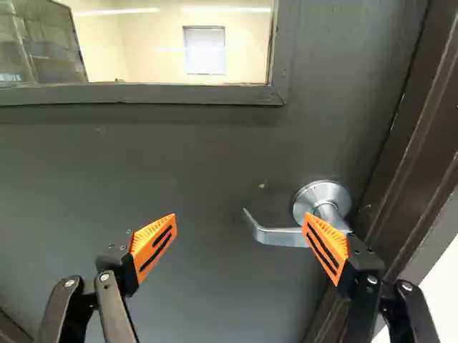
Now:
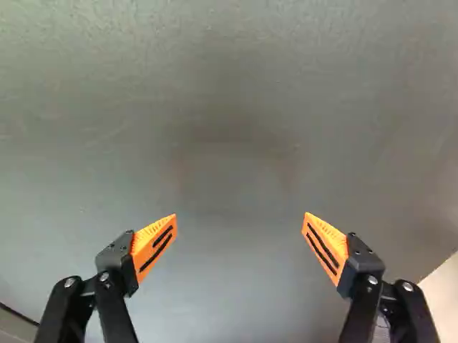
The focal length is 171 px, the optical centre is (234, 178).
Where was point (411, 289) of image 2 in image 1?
on the gripper
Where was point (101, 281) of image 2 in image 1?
on the gripper
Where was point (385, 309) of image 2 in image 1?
on the gripper
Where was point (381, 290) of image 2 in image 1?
on the gripper
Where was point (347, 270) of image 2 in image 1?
on the gripper
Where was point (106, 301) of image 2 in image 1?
on the gripper
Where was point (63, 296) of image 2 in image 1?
on the gripper
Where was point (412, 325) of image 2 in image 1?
on the gripper
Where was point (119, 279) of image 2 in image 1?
on the gripper
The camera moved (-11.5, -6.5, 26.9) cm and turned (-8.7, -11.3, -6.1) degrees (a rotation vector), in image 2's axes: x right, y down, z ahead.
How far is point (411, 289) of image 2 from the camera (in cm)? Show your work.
Same point in image 1: it moves with the camera, so can't triangulate
Depth by eye ≈ 9.5 cm
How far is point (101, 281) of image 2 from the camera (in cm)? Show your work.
Same point in image 1: it moves with the camera, so can't triangulate
Depth by eye ≈ 9.8 cm
